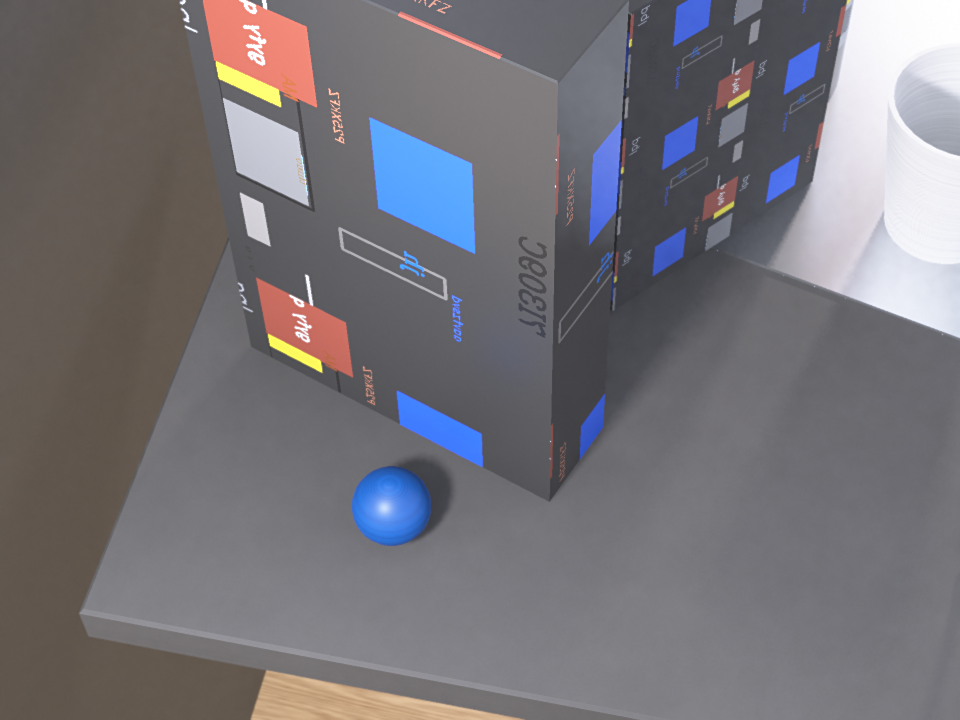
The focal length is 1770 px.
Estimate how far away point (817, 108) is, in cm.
97.8
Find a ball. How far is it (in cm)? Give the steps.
Location: (391, 506)
Endpoints: (391, 466), (391, 545)
Span in the image = 545 - 466 = 79 px
Actual span ≈ 3.9 cm
Depth = focal length · actual span / span in the image = 1770 · 3.9 / 79 = 87.4 cm
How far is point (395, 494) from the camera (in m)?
0.867
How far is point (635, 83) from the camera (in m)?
0.844
